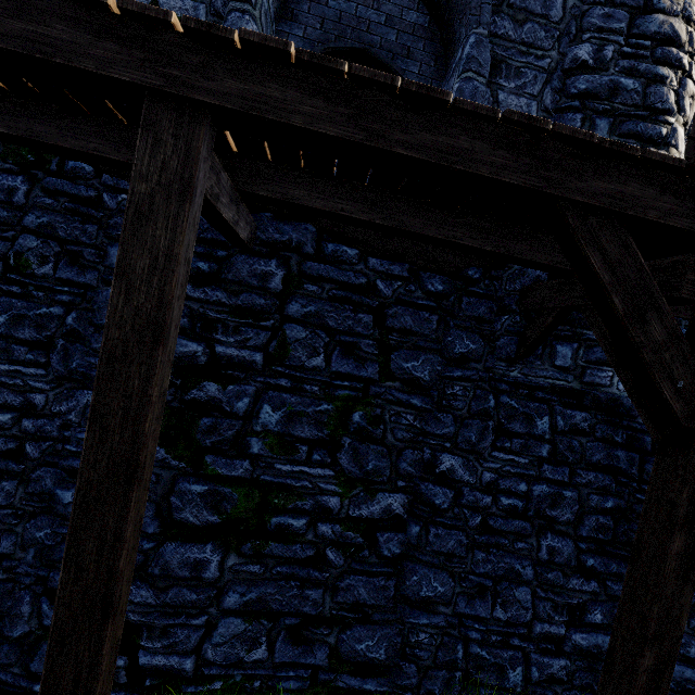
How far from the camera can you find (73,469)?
3900mm

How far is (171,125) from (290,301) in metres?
2.53

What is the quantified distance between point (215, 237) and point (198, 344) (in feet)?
4.45

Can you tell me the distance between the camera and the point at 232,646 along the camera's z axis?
3914 mm

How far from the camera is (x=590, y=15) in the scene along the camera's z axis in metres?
4.94

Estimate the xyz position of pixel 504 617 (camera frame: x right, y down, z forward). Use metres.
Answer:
(1.93, 3.32, 4.28)

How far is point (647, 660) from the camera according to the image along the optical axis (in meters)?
2.48

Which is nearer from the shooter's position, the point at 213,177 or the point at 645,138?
the point at 213,177

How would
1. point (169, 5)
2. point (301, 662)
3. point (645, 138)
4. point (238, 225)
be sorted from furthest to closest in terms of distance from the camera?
point (645, 138), point (169, 5), point (301, 662), point (238, 225)

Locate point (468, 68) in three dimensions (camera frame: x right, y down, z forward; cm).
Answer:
(165, -380, 474)

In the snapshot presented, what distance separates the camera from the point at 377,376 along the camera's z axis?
4559 mm

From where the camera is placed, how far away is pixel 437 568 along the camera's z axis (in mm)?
4328

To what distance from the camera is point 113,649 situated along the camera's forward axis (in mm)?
2285

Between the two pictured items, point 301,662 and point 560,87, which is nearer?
point 301,662

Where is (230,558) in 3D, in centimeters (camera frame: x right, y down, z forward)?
(-134, 243, 399)

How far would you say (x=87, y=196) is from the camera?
4262 mm

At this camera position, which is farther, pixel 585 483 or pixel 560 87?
pixel 560 87

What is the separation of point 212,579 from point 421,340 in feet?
12.4

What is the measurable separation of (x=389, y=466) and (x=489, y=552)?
1.64m

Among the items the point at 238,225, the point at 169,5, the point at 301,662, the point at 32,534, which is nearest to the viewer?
the point at 238,225

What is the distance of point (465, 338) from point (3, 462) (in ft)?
18.5

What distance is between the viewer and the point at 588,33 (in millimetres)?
4949

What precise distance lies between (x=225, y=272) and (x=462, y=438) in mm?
3703
